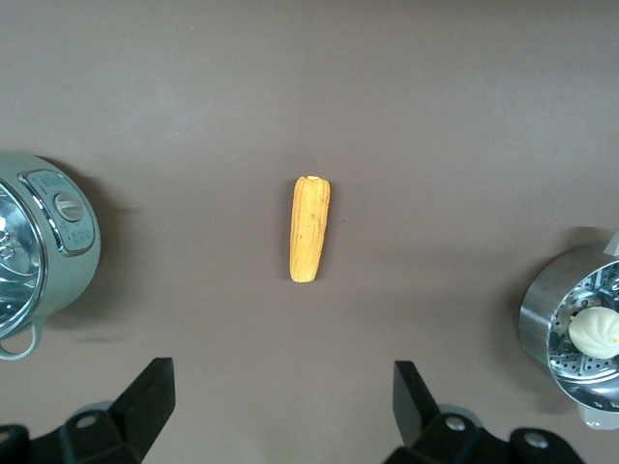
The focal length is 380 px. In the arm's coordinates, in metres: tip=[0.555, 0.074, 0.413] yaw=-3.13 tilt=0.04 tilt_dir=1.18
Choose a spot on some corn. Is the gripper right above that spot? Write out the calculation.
Corn: pixel (309, 229)
Going straight down, the gripper lands at: (306, 234)
Error right in the picture ≈ 0.006 m
Error up in the picture ≈ 0.008 m
Picture right, in the arm's axes = (cos(yaw), sin(yaw)) = (cos(-3.13), sin(-3.13)) = (-1.000, -0.012)
Picture up, in the arm's axes = (-sin(yaw), cos(yaw)) = (0.012, -1.000)
Move = error right × picture right + error up × picture up = 0.006 × (-1.000, -0.012) + 0.008 × (0.012, -1.000) = (-0.006, -0.008) m
New position = tip + move = (0.555, 0.074) + (-0.006, -0.008) = (0.549, 0.066) m
Distance to move = √((-0.006)² + (-0.008)²) = 0.010 m
Lined up (within 0.02 m)? 0.010 < 0.02, so yes
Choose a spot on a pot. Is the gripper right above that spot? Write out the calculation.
Pot: pixel (39, 255)
Going straight down, the gripper lands at: (306, 234)
Error right in the picture ≈ -0.324 m
Error up in the picture ≈ -0.009 m
Picture right, in the arm's axes = (cos(yaw), sin(yaw)) = (cos(-3.13), sin(-3.13)) = (-1.000, -0.012)
Picture up, in the arm's axes = (-sin(yaw), cos(yaw)) = (0.012, -1.000)
Move = error right × picture right + error up × picture up = -0.324 × (-1.000, -0.012) + (-0.009) × (0.012, -1.000) = (0.324, 0.013) m
New position = tip + move = (0.555, 0.074) + (0.324, 0.013) = (0.879, 0.087) m
Distance to move = √(0.324² + 0.013²) = 0.324 m
Lined up (within 0.02 m)? 0.324 ≥ 0.02, so no
